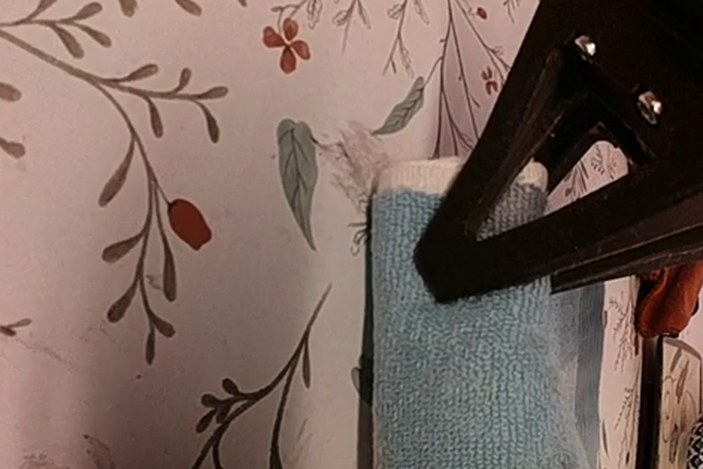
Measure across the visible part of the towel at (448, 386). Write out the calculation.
Actual span ≈ 4.5 cm
Opposite edges: (374, 388), (561, 385)
Span in pixels = sqrt((561 - 374)^2 + (388 - 385)^2) = 187 px
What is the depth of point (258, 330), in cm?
10.7
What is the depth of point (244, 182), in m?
0.107
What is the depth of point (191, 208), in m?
0.096
